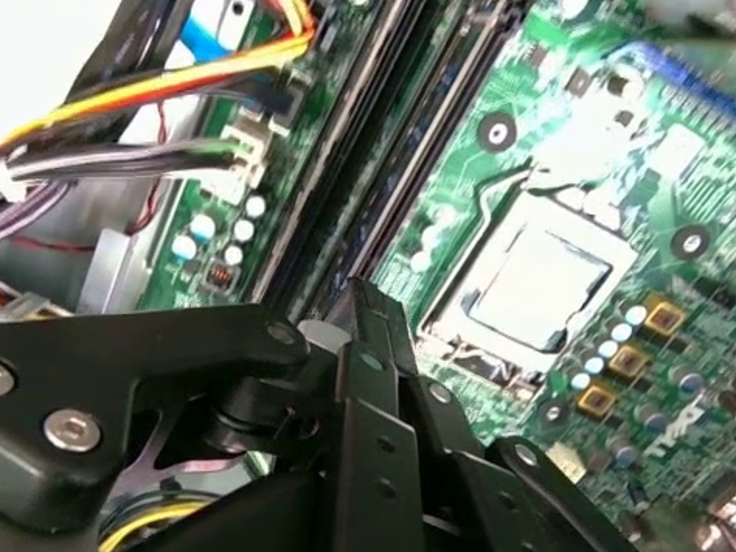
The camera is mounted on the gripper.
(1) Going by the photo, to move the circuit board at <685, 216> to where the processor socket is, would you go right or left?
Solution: left
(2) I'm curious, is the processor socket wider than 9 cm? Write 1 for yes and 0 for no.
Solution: 0
